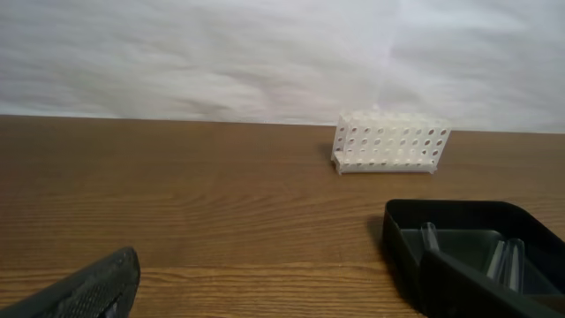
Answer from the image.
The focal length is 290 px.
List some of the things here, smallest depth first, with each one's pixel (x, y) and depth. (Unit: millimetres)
1. clear test tube: [513, 276]; 313 mm
2. clear test tube: [495, 268]; 321 mm
3. clear test tube: [428, 230]; 362 mm
4. black plastic tray: [470, 231]; 371 mm

